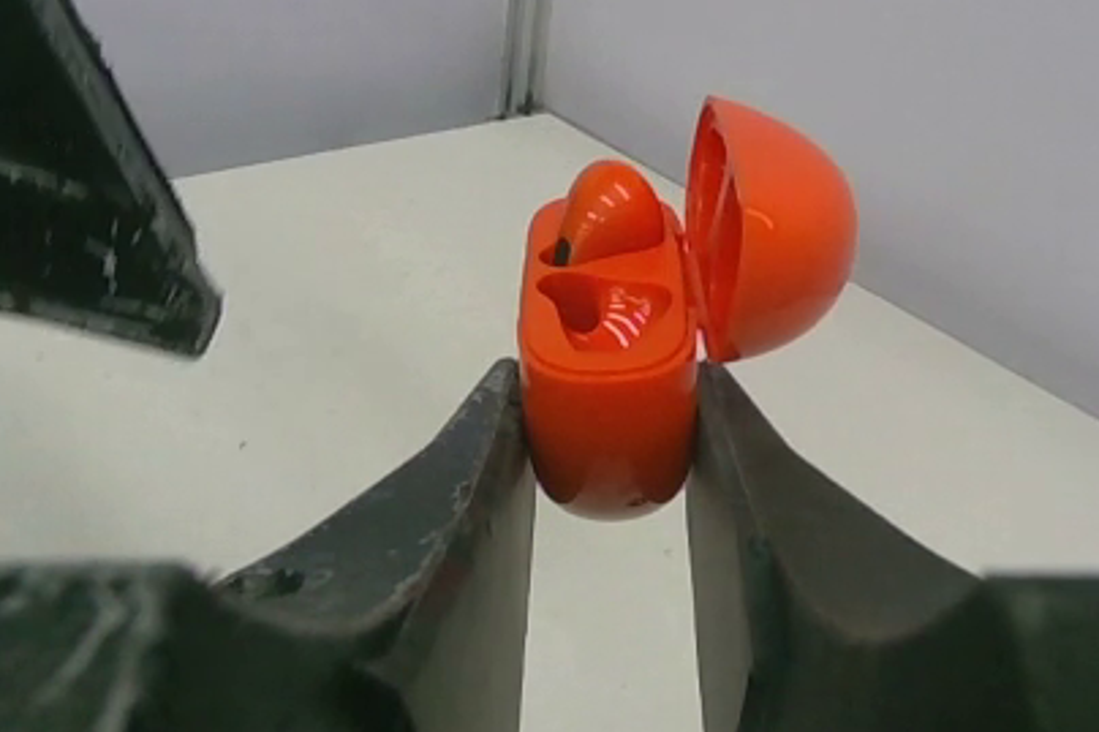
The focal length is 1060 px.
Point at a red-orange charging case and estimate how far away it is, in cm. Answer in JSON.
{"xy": [610, 327], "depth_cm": 11.8}
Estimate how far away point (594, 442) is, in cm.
11.5
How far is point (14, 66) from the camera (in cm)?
17.4
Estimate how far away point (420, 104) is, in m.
0.96
